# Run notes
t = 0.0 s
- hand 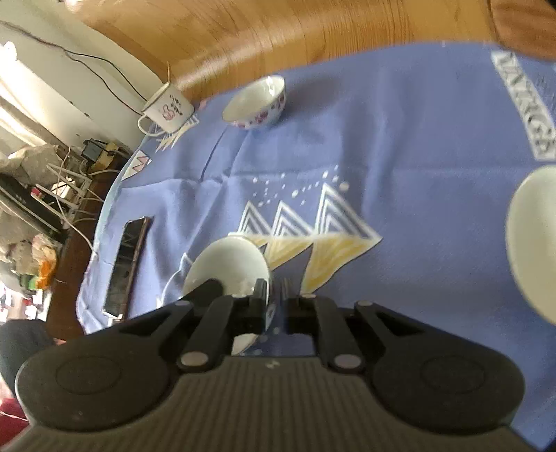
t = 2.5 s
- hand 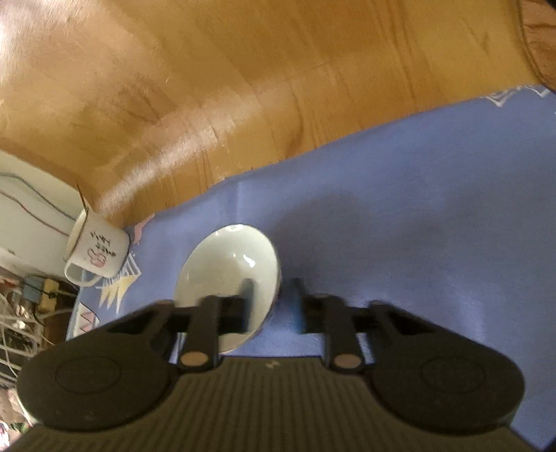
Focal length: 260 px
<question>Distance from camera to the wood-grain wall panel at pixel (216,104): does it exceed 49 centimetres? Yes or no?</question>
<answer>No.</answer>
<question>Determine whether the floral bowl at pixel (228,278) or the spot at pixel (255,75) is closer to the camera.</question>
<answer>The nearer one is the floral bowl at pixel (228,278).</answer>
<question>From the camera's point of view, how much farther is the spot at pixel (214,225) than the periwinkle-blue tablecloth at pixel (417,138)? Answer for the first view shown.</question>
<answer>My estimate is 8.9 centimetres.</answer>
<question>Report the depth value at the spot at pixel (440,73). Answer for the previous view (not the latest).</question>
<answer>Depth: 19.9 centimetres.</answer>
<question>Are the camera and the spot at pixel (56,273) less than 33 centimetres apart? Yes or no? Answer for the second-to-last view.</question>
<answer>No.</answer>
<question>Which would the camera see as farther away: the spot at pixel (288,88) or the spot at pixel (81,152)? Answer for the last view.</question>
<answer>The spot at pixel (81,152) is more distant.</answer>
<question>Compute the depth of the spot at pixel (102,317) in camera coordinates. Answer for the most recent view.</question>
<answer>Depth: 32.3 centimetres.</answer>
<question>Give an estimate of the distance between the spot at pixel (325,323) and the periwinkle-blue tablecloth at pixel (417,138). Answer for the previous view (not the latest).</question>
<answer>My estimate is 18.5 centimetres.</answer>
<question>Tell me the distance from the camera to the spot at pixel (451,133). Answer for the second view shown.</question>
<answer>The spot at pixel (451,133) sits about 15.7 centimetres away.</answer>
